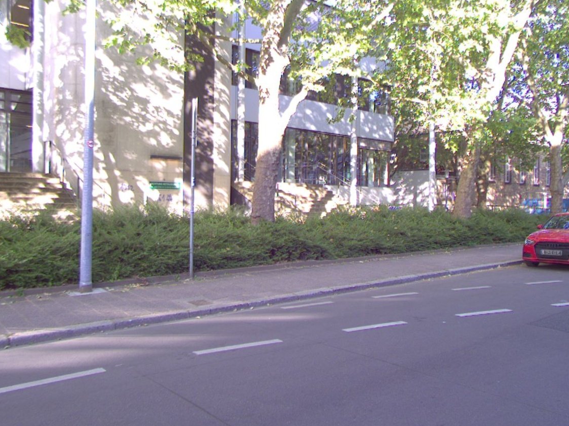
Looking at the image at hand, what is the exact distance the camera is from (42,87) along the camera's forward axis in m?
15.9

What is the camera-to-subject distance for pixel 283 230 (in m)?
11.3

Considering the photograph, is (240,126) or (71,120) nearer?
(71,120)

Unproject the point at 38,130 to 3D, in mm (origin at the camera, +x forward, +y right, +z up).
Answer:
(15809, -7909, 2561)

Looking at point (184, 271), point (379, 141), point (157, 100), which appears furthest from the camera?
point (379, 141)

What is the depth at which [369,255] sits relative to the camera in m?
12.9

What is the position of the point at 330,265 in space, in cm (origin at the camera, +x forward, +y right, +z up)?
(1138, 102, -112)

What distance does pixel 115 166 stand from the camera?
1660 centimetres

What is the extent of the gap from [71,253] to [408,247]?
9.08m

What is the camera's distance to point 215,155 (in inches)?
760

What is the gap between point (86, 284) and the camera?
7.85 meters

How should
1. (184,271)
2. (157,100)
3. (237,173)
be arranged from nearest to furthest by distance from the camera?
(184,271) < (157,100) < (237,173)

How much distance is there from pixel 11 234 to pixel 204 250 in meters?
3.38

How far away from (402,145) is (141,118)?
31.9 m

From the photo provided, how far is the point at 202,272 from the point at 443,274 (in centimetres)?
545

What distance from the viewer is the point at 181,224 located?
423 inches

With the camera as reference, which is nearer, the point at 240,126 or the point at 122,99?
the point at 122,99

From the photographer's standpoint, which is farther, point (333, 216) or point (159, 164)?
point (159, 164)

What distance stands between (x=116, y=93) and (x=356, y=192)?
548 inches

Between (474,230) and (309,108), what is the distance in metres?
15.1

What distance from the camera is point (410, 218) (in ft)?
50.8

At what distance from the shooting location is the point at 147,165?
1740 centimetres

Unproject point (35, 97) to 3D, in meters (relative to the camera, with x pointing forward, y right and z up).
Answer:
(15.73, -7.99, 3.58)
